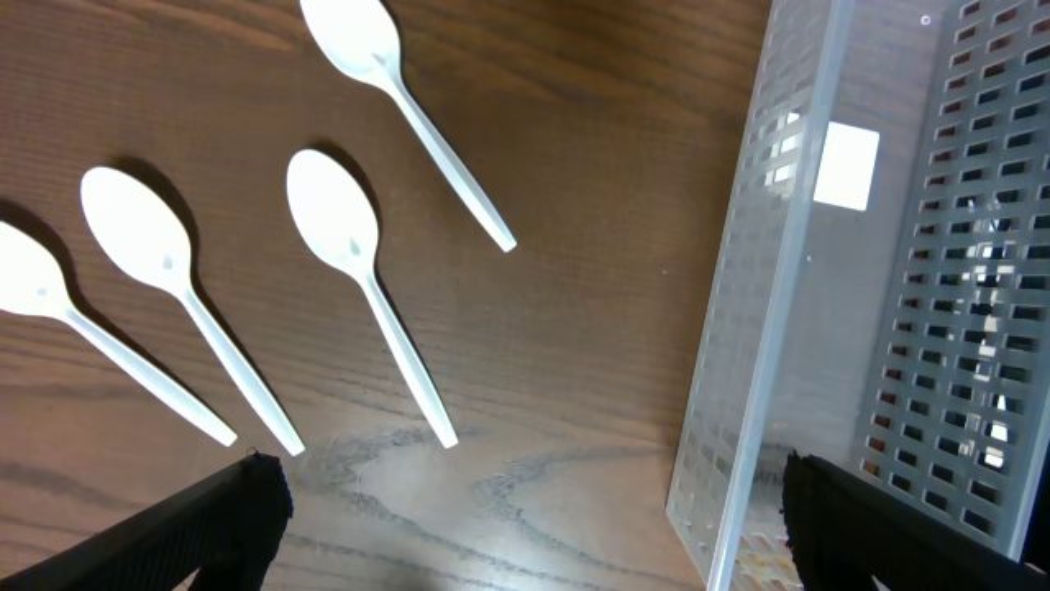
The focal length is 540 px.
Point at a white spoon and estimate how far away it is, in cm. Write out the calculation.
Location: (333, 214)
Endpoints: (302, 152), (448, 446)
Apparent size = sqrt((448 - 302)^2 + (446 - 152)^2) = 328 px
Real size ≈ 16.9 cm
Distance from the camera = focal length * real size / apparent size = 540 * 16.9 / 328 = 27.8 cm
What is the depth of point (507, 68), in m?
0.279
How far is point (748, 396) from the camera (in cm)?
21.4
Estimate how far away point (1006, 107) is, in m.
0.258
